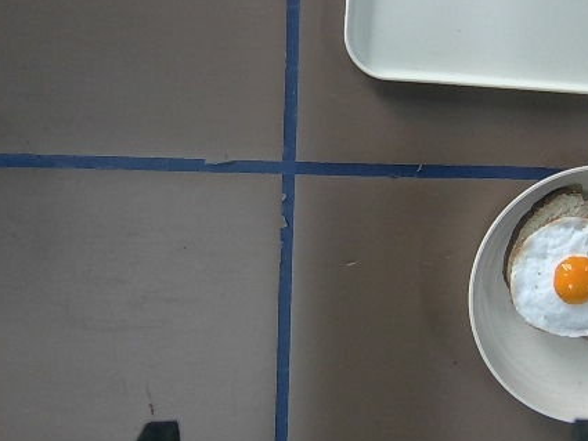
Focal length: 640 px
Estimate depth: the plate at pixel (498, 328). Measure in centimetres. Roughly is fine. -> 49
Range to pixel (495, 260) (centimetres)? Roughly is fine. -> 49
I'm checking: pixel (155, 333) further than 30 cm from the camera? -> Yep.
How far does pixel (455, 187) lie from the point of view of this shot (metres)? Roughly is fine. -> 0.49
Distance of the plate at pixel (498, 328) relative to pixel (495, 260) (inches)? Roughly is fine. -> 2
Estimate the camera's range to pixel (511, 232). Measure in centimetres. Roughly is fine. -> 49
